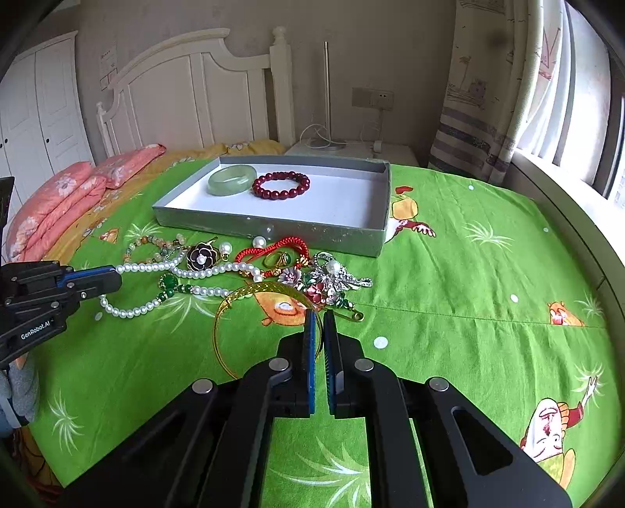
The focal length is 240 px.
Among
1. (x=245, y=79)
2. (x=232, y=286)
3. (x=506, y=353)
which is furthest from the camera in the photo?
(x=245, y=79)

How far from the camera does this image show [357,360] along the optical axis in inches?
3.16

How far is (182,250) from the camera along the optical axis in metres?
0.24

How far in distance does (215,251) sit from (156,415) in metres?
0.18

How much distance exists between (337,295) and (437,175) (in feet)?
1.00

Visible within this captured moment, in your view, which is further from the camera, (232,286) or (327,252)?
(327,252)

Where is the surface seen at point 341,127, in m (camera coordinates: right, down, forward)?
(0.123, -0.591, 0.967)

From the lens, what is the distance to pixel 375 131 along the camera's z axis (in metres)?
0.94

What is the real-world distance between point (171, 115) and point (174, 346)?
140.8 centimetres

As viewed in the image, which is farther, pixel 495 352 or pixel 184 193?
pixel 184 193

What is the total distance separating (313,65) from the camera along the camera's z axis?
79.1 centimetres

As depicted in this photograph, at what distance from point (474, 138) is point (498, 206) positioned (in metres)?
0.44

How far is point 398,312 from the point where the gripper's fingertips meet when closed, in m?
0.08

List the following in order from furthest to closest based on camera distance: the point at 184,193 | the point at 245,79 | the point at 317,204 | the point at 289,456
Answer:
the point at 245,79
the point at 184,193
the point at 317,204
the point at 289,456

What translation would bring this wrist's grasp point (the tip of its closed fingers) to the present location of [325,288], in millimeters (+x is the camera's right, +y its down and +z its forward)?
(8, -13, 62)

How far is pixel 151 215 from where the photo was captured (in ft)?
1.03

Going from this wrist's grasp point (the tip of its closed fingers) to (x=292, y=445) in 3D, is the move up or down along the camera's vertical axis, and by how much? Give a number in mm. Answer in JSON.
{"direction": "down", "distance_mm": 75}

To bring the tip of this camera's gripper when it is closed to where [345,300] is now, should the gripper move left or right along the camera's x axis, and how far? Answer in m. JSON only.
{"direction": "right", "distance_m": 0.023}

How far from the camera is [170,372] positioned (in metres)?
0.14

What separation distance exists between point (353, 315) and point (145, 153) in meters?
1.50

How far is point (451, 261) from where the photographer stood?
0.704 feet

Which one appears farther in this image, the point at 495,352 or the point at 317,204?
the point at 317,204

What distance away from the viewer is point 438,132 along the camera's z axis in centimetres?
65.3

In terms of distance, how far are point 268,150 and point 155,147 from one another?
81.2cm

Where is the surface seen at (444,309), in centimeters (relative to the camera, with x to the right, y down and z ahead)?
(10.7, 4.2, 17.4)

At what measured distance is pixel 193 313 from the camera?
0.18 m

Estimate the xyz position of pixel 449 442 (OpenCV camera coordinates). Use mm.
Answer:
(35, 47, 41)
